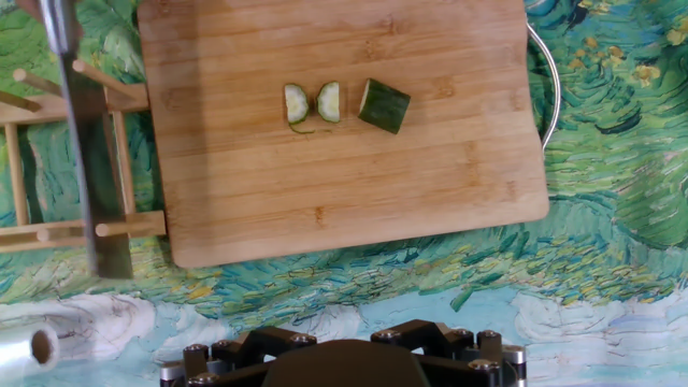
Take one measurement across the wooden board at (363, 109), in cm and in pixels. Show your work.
Physical size ≈ 33.0 cm
Edge pixels: (156, 135), (528, 89)
Size in pixels = sqrt((528 - 156)^2 + (135 - 89)^2) = 375 px
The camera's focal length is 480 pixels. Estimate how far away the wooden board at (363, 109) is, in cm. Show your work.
Distance = focal length * physical size / size in pixels = 480 * 33.0 / 375 = 42.2 cm
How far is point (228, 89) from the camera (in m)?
0.427
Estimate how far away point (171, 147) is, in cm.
42.7
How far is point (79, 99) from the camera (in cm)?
34.6
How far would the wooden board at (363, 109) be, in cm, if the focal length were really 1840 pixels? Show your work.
Distance = focal length * physical size / size in pixels = 1840 * 33.0 / 375 = 161.9 cm
